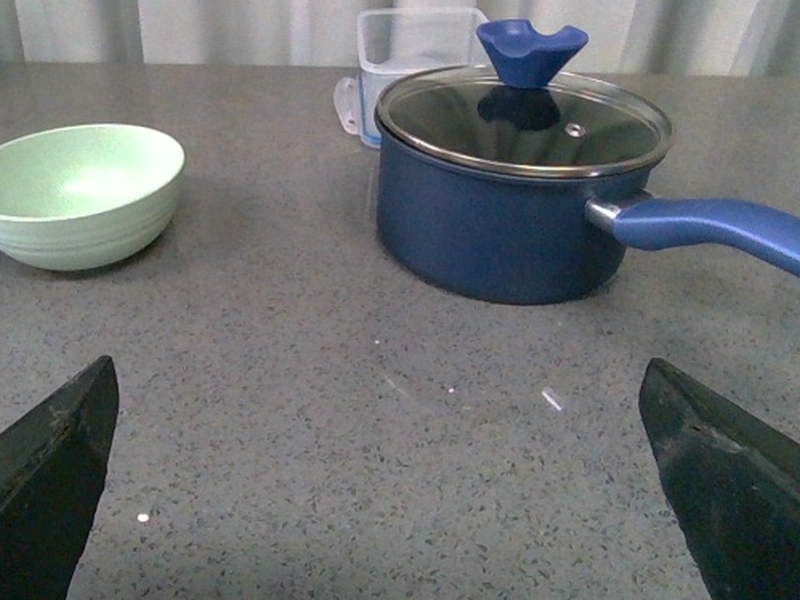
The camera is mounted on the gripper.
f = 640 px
The side of the gripper that the green bowl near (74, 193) is on is the left.
For the fingertips to be even with the green bowl, the arm must advance 0.33 m.
